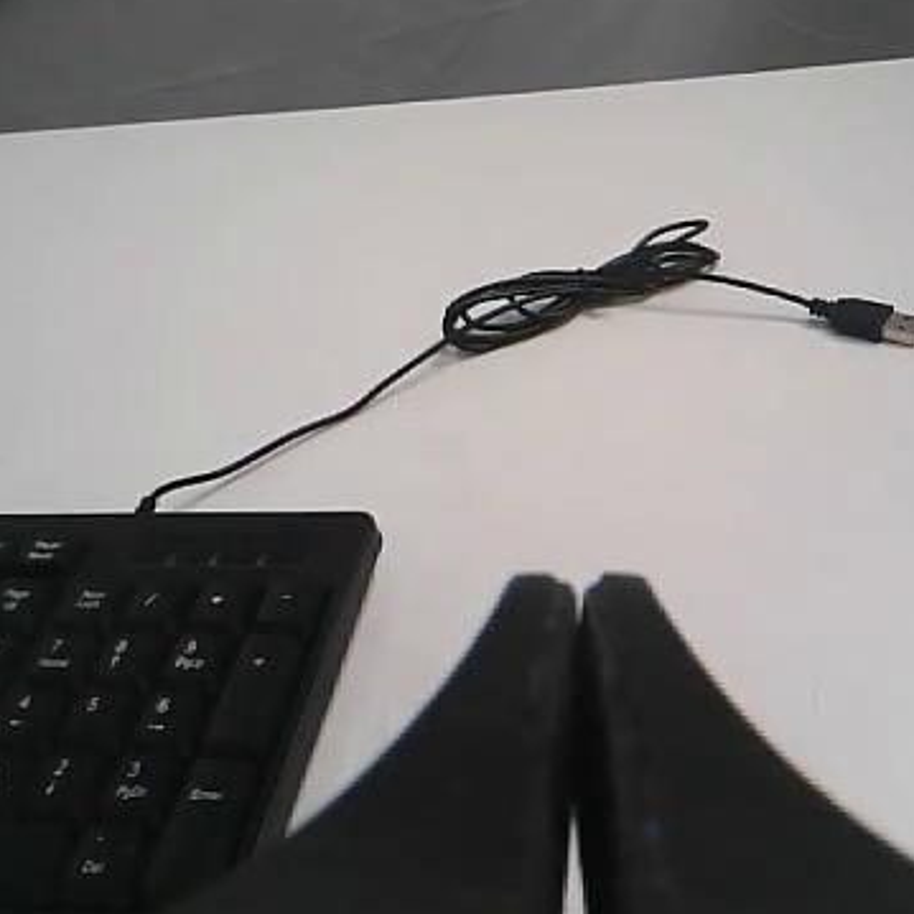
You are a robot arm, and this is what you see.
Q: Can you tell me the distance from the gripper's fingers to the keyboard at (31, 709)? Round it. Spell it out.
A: Twenty-five centimetres
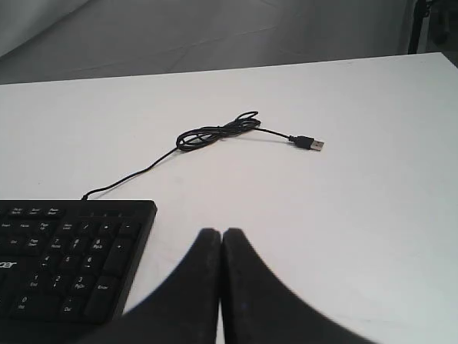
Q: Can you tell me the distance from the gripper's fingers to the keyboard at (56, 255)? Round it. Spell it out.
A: Twenty-five centimetres
